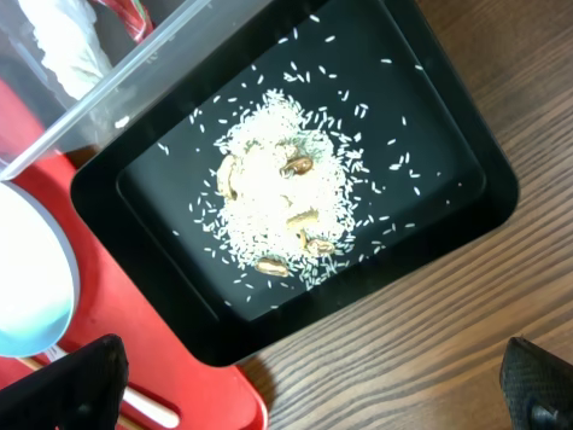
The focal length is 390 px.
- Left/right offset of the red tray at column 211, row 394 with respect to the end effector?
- Probably 3.9 inches left.
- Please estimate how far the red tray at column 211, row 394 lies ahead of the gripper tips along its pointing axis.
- Roughly 7.6 inches.
